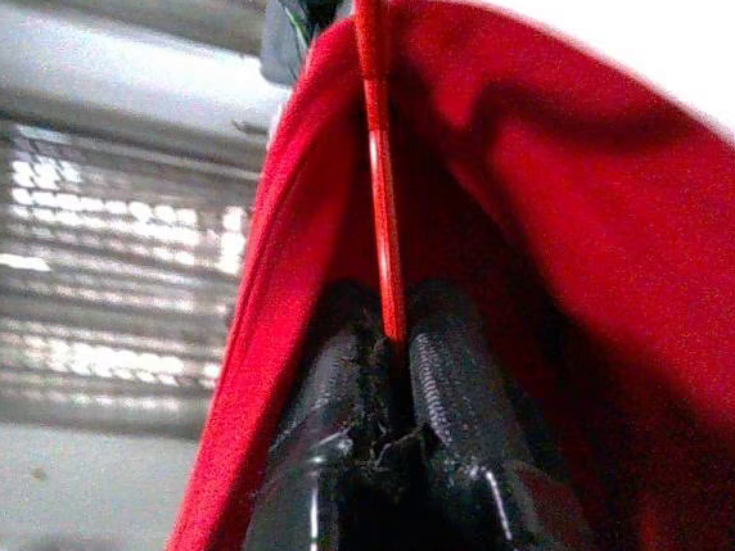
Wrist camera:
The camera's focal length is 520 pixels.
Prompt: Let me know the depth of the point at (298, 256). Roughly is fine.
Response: Approx. 3 inches.

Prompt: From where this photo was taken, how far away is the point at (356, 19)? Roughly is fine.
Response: Approx. 3 inches.

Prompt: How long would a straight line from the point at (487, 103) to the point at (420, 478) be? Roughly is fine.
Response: Approx. 3 inches.

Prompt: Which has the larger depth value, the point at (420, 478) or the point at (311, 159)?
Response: The point at (311, 159).

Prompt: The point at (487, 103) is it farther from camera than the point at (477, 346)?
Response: Yes.

